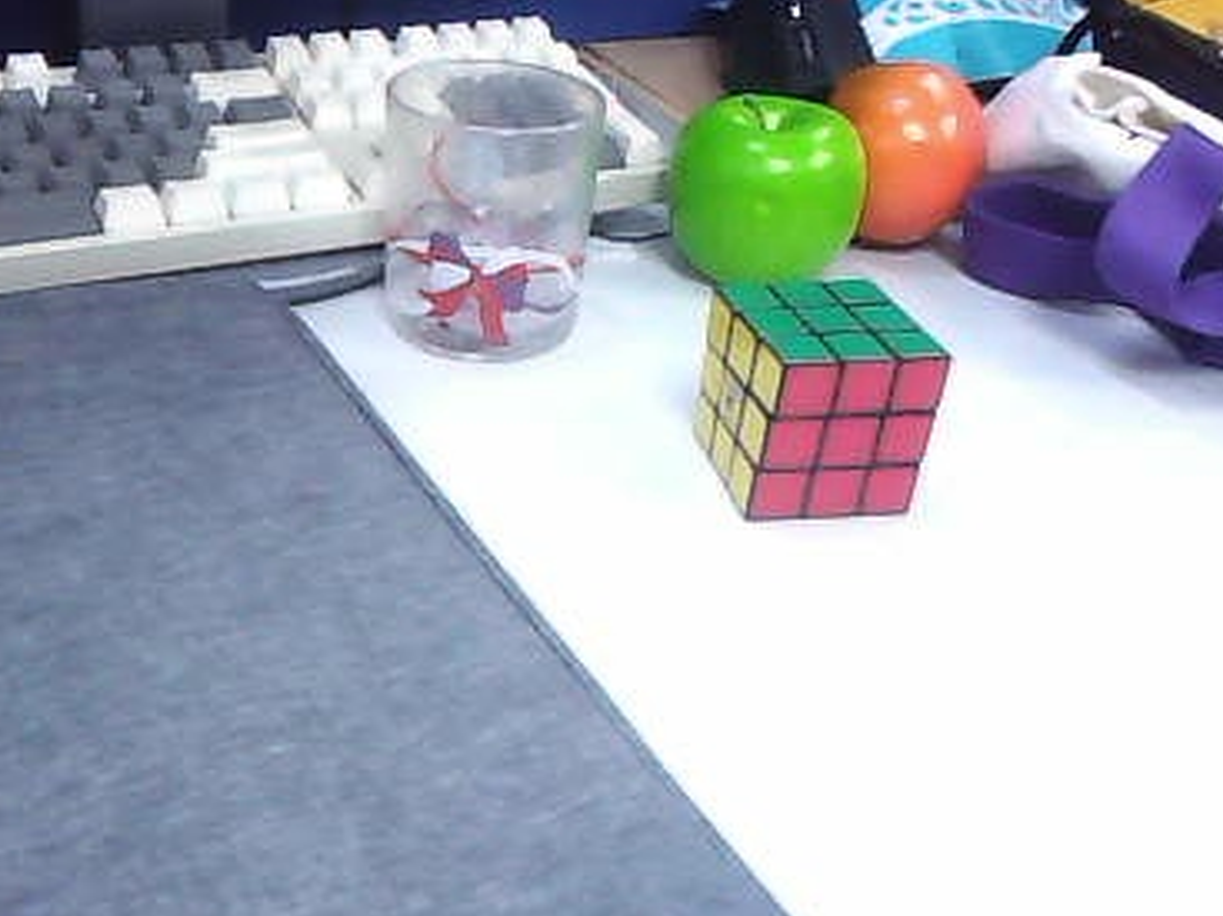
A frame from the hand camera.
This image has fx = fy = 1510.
The cube near (824,384) — how wide is it in reality in meters?
0.078 meters.

what is distance of the cube near (824,384) to the camera
(in meters)
0.452 meters.

